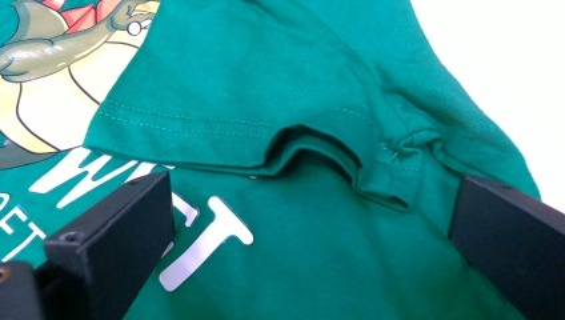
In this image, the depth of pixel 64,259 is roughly 2.2 inches.
